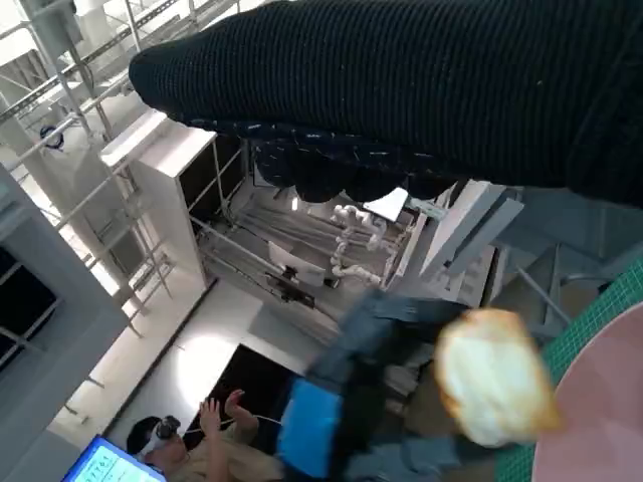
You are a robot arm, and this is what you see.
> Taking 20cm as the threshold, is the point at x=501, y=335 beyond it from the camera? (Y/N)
N
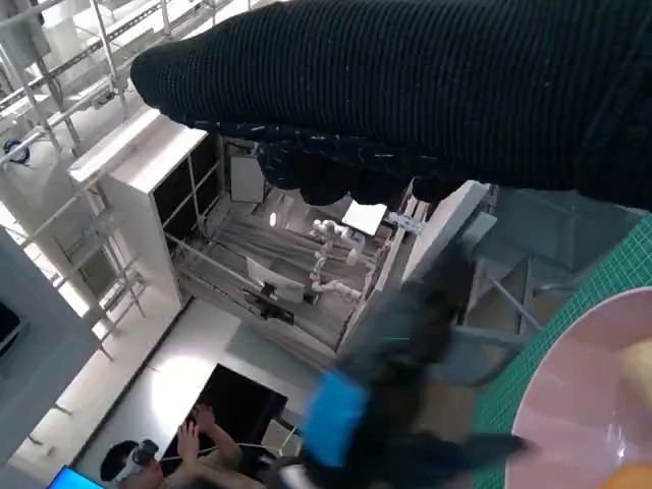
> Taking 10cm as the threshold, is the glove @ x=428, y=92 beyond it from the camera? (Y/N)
N
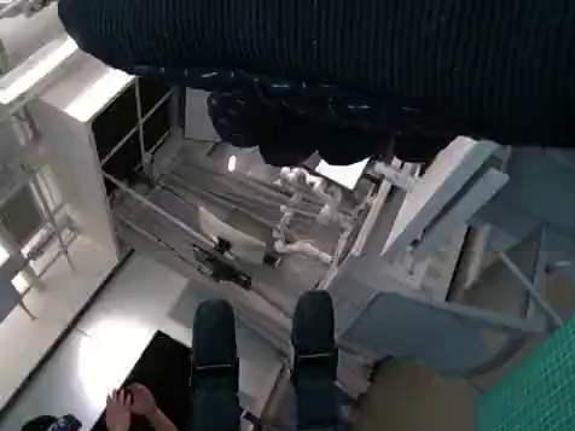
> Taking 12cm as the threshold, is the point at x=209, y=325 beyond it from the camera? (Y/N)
Y
